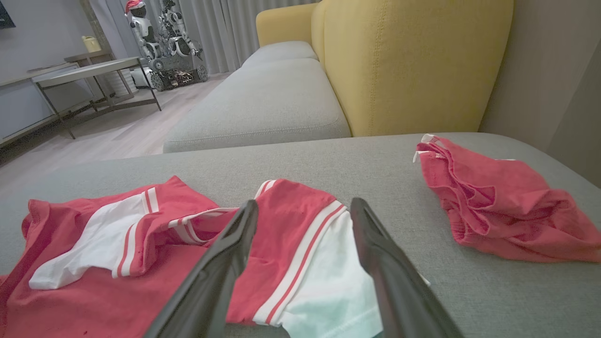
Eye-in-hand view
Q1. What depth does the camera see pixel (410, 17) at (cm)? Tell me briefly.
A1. The range from the camera to pixel (410, 17) is 44.0 cm.

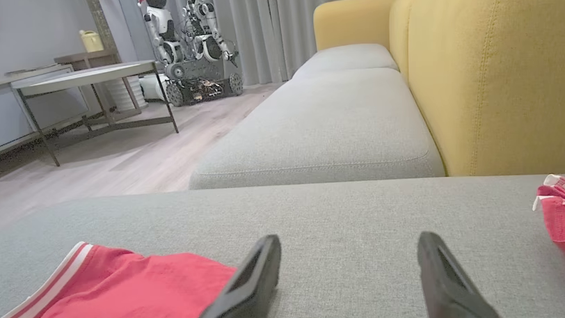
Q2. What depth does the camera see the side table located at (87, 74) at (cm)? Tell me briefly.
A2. The range from the camera to the side table located at (87, 74) is 232.9 cm.

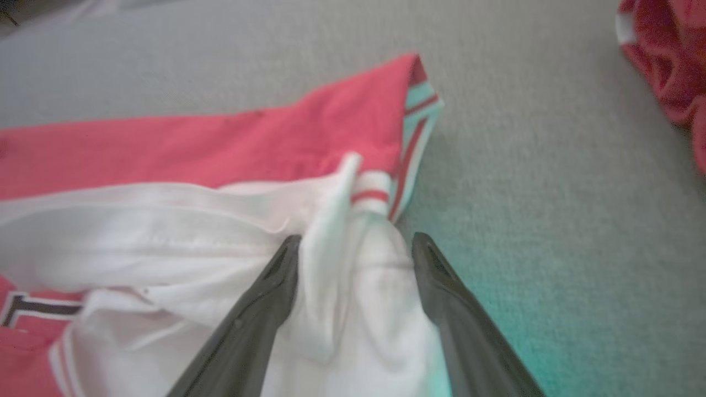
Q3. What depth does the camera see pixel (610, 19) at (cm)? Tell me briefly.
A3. The range from the camera to pixel (610, 19) is 18.0 cm.

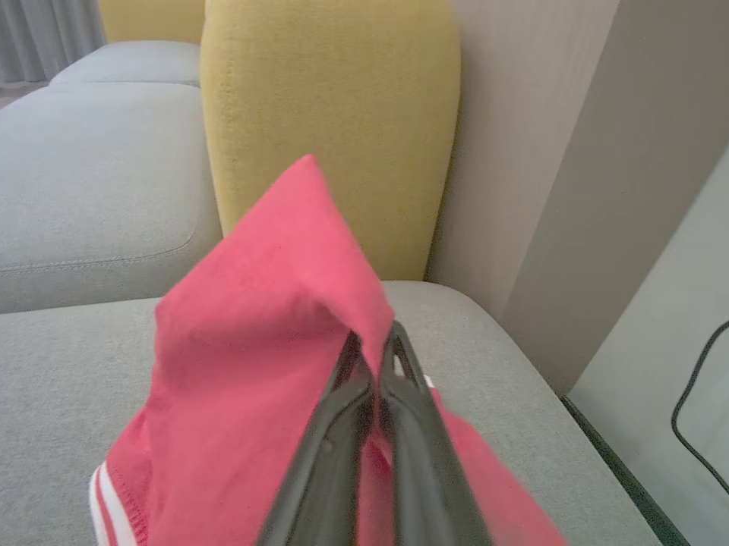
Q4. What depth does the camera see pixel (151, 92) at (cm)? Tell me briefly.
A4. The range from the camera to pixel (151, 92) is 115.2 cm.

